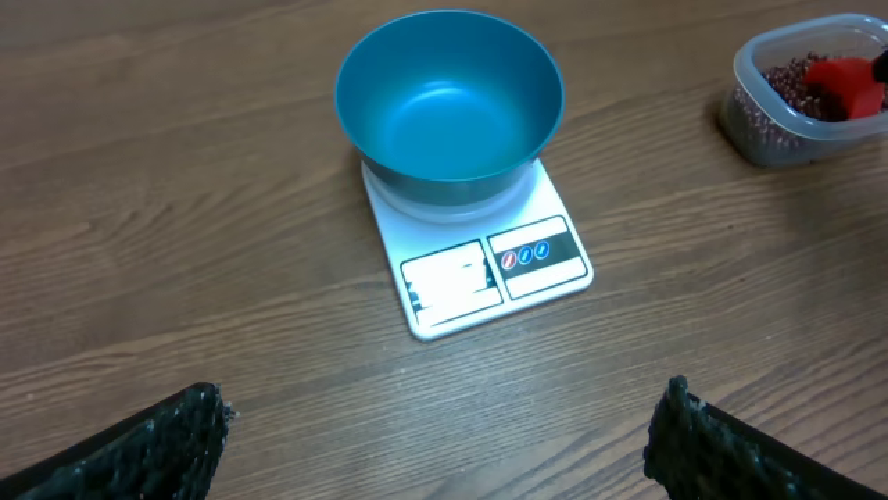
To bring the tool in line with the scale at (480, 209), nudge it right.
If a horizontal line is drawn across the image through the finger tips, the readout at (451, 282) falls above it.
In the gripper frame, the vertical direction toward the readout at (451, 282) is down.
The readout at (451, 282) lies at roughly 35.0 cm from the camera.
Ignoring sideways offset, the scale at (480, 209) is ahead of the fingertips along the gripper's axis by 26.1 cm.
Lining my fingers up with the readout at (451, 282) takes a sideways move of 0.5 cm to the right.
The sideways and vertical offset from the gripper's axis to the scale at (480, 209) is 2.7 cm to the right and 5.4 cm down.
